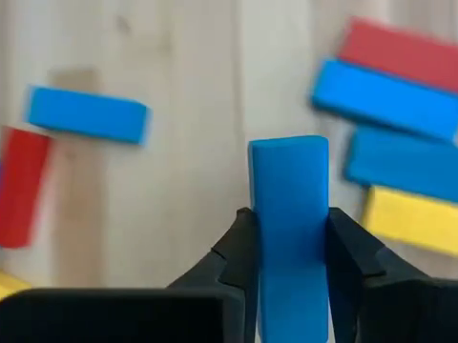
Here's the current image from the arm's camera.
> From the camera, how far is the short blue block located at 91,114, in centimetres?
18.7 centimetres.
> I need the width of the short blue block located at 91,114. (in centimetres)
2.5 centimetres.
